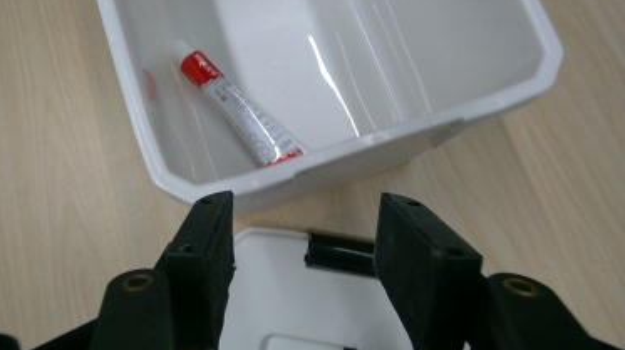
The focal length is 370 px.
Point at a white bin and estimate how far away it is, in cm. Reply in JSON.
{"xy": [377, 69], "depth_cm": 29.1}
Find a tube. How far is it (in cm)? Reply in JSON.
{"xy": [273, 146], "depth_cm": 25.0}
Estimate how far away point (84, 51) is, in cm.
29.4
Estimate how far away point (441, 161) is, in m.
0.278
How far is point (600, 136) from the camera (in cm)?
28.3
